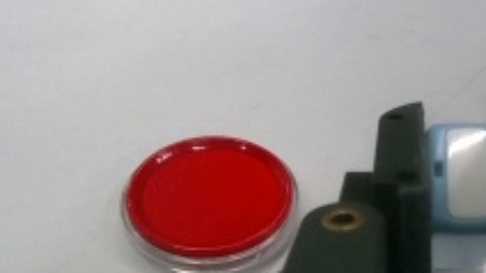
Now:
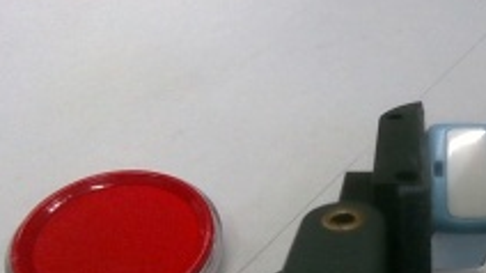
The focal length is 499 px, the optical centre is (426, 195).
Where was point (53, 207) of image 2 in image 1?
[158, 163]
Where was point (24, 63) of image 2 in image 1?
[115, 42]
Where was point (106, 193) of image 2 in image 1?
[201, 154]
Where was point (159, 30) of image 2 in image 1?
[228, 18]
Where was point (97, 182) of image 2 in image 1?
[193, 144]
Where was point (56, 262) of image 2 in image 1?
[162, 209]
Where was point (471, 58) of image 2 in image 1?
out of view
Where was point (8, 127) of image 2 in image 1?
[107, 96]
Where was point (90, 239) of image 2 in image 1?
[188, 192]
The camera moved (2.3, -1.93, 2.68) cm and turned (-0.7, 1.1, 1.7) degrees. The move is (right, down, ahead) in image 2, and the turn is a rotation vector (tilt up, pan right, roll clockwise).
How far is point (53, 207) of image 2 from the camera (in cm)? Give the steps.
In image 1: (158, 163)
Lens distortion: small
Without the rotation = (158, 163) rotated by (0.7, -1.1, -1.7) degrees = (144, 165)
Shift in x = 144 - 53 = 91 px
Pixels from centre = 144 - 426 = -282 px
Depth = (focal length * move right - pixels from centre * move ahead) / shift = (499 * 2.3 - (-282) * 2.68) / 91 = (1147.7 - (-755.76)) / 91 = 1903.46 / 91 = 20.9 cm
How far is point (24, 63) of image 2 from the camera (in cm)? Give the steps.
In image 1: (115, 42)
Lens distortion: too large to triangulate
Estimated depth ≈ 27.9 cm
